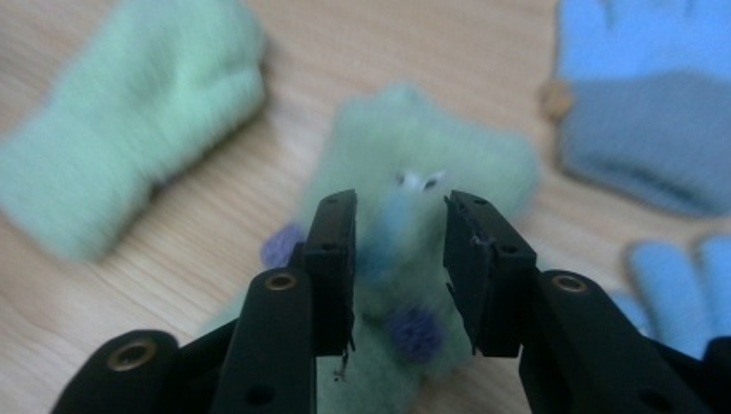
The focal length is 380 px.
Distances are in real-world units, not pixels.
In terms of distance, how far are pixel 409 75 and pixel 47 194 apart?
14.0cm

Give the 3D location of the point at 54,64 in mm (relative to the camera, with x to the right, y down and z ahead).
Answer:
(-138, -63, 165)

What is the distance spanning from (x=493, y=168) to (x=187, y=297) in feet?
0.344

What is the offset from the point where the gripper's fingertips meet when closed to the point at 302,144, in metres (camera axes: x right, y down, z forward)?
(-0.033, -0.031, 0.036)

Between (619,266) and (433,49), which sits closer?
(619,266)

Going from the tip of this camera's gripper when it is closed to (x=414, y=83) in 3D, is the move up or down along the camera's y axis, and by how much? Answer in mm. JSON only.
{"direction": "up", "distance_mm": 59}

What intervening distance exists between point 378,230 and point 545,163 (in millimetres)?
85

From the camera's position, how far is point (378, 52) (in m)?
0.168

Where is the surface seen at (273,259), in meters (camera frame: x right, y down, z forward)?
(-0.029, 0.017, 0.119)

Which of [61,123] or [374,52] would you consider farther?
[374,52]

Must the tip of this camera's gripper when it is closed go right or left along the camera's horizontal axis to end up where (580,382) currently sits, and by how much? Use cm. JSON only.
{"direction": "right", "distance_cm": 2.0}

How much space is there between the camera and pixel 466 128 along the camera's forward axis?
0.347ft

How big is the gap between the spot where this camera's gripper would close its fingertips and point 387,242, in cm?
1.7

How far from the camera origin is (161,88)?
134 millimetres

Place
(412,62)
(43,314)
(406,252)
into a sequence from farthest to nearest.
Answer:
(412,62) > (43,314) > (406,252)

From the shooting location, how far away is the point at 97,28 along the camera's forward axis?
0.174 metres

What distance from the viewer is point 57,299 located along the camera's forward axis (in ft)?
0.407

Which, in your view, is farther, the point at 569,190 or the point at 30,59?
the point at 30,59

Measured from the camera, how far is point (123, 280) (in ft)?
0.416

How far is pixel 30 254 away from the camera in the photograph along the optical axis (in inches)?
5.13

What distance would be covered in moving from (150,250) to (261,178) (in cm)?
4.6

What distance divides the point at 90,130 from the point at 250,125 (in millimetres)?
54

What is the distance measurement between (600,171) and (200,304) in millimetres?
144

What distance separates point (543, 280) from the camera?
0.067 m

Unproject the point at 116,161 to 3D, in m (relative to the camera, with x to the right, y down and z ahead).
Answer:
(-0.082, -0.015, 0.123)

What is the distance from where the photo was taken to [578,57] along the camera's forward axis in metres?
0.158

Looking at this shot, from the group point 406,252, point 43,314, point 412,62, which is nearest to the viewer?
point 406,252
